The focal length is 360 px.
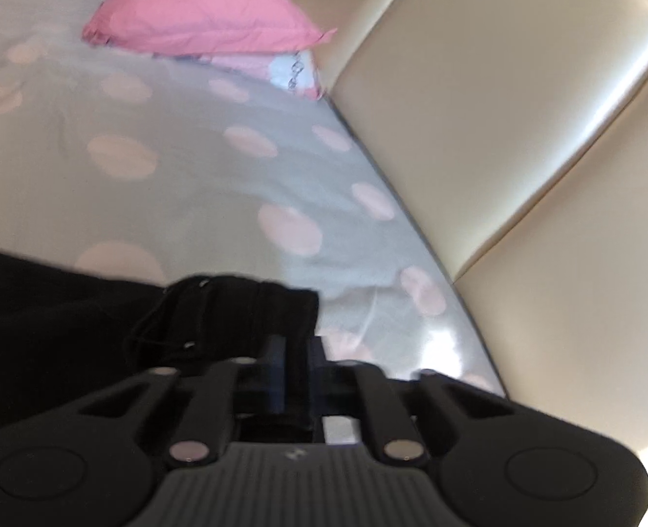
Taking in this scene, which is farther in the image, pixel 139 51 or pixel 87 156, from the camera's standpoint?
pixel 139 51

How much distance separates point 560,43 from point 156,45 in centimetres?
57.6

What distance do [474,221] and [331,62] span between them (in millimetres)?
446

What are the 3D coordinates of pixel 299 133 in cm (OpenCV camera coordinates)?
(-3.4, -19.2, 51.6)

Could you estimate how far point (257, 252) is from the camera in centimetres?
31.3

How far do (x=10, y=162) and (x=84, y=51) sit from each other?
27.7cm

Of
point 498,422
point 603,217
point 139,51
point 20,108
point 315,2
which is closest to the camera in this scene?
point 498,422

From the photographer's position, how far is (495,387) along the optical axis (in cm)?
38.6

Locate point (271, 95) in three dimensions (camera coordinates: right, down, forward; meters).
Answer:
(-0.084, -0.281, 0.560)

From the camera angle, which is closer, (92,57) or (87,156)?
(87,156)

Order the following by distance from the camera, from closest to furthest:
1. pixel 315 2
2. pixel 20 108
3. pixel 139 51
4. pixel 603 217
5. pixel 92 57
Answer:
pixel 20 108 < pixel 603 217 < pixel 92 57 < pixel 139 51 < pixel 315 2

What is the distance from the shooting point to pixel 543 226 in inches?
14.53

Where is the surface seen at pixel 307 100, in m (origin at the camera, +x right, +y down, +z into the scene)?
(-0.028, -0.302, 0.631)

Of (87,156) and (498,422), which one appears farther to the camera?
(87,156)

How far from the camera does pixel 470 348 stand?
407 mm

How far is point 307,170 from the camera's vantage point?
17.78 inches

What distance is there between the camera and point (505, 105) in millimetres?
398

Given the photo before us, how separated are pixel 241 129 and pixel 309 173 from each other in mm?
103

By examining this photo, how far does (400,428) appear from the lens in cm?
6.4

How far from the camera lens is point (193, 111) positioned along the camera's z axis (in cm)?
40.4

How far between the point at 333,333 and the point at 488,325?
235 millimetres

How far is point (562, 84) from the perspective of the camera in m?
0.33

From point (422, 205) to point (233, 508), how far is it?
508mm
